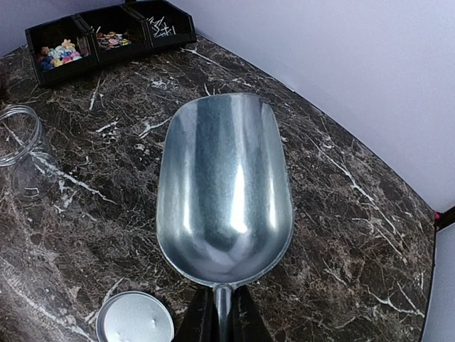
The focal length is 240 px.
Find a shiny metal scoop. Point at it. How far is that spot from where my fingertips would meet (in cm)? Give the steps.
Where the fingertips would meet: at (221, 295), depth ≈ 9.4 cm
Shiny metal scoop: at (225, 217), depth ≈ 10.9 cm
Forward = object depth - fingertip depth = 10.9 - 9.4 = 1.5 cm
Right of the fingertips ≈ 0.2 cm
Down from the fingertips ≈ -3.1 cm
Straight-line distance = sqrt(forward^2 + right^2 + down^2) = sqrt(1.5^2 + 0.2^2 + (-3.1)^2) = 3.4 cm
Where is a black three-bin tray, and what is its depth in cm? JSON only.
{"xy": [68, 46], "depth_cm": 43.2}
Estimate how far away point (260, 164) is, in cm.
11.7
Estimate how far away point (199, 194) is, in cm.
11.3
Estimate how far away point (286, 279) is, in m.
0.297
